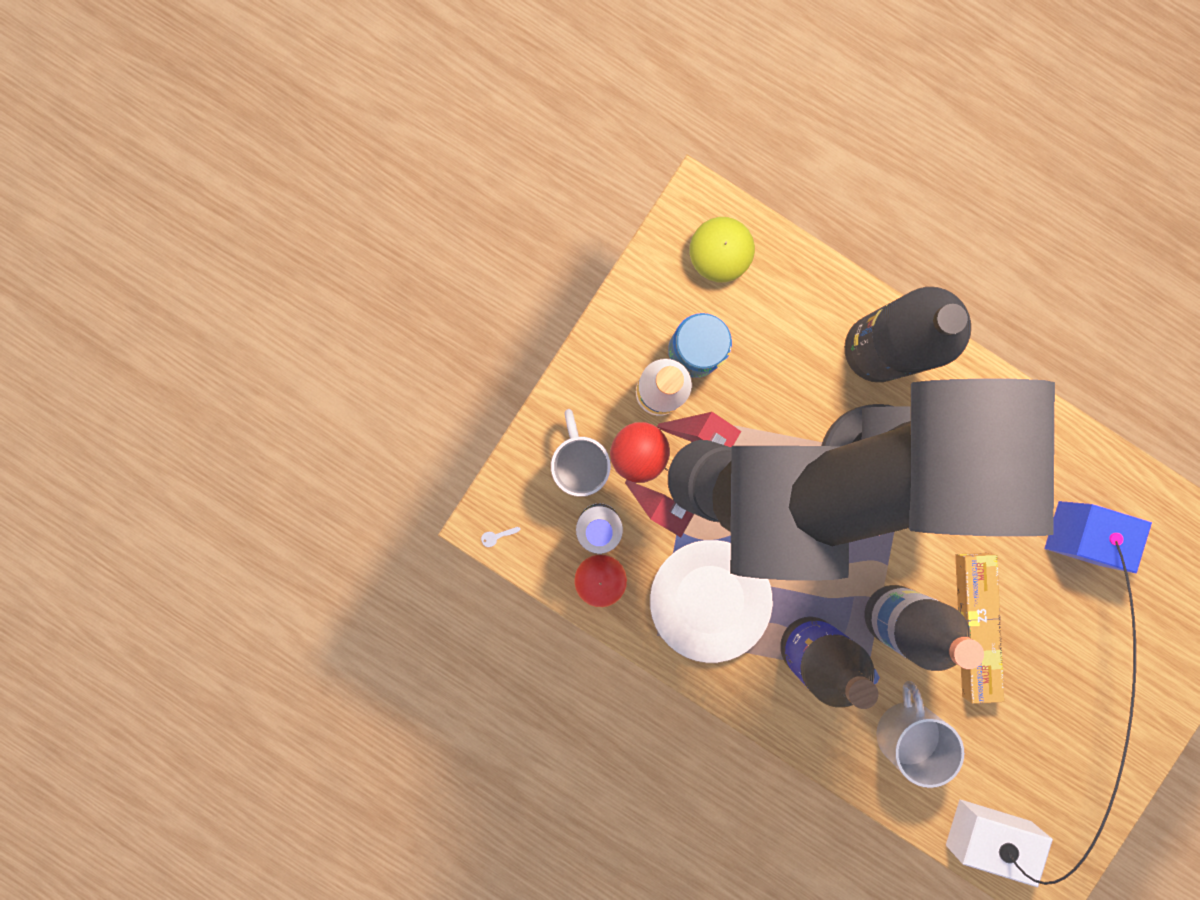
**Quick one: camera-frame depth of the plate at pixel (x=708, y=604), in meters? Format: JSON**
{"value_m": 1.48}

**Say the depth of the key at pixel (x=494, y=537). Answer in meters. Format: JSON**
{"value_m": 1.48}

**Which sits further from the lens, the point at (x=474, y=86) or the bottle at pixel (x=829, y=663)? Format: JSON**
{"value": "point at (x=474, y=86)"}

